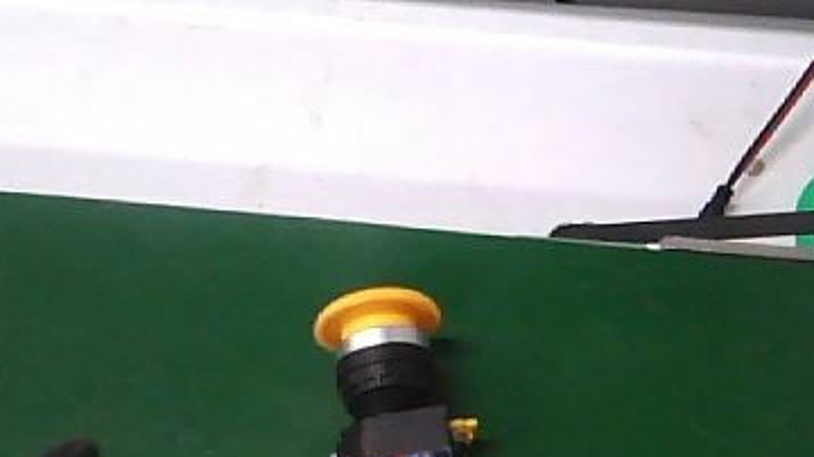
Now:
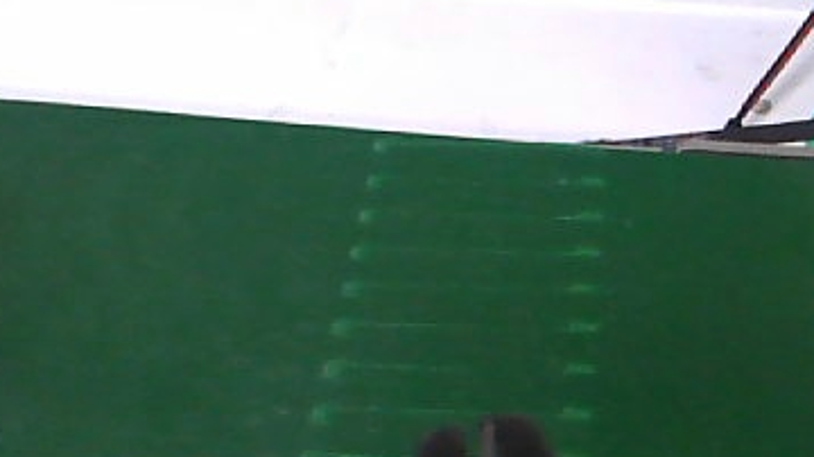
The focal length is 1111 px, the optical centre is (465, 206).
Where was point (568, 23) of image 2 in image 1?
[559, 72]
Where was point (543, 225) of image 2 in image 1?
[522, 332]
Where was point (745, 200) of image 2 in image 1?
[728, 305]
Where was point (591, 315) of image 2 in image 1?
[567, 435]
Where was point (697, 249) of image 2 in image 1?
[678, 361]
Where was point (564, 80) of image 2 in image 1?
[553, 136]
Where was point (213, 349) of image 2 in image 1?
out of view
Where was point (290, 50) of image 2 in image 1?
[274, 102]
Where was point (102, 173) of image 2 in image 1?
[74, 271]
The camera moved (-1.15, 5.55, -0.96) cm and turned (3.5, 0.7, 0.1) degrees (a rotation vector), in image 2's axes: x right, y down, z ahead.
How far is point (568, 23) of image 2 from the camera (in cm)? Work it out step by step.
In image 1: (559, 72)
Lens distortion: small
Corrected for the turn = (559, 72) rotated by (-3.5, -0.7, -0.1) degrees = (545, 140)
Shift in y = 140 - 23 = 117 px
Pixels from centre = 140 - 206 = -66 px
Depth = (focal length * move down - pixels from centre * move ahead) / shift = (1111 * 5.55 - (-66) * (-0.96)) / 117 = (6166.05 - 63.36) / 117 = 6102.69 / 117 = 52.2 cm
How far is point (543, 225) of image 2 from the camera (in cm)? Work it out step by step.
In image 1: (522, 332)
Lens distortion: small
Corrected for the turn = (522, 332) rotated by (-3.5, -0.7, -0.1) degrees = (509, 401)
Shift in y = 401 - 225 = 176 px
Pixels from centre = 401 - 206 = 195 px
Depth = (focal length * move down - pixels from centre * move ahead) / shift = (1111 * 5.55 - 195 * (-0.96)) / 176 = (6166.05 - (-187.2)) / 176 = 6353.25 / 176 = 36.1 cm
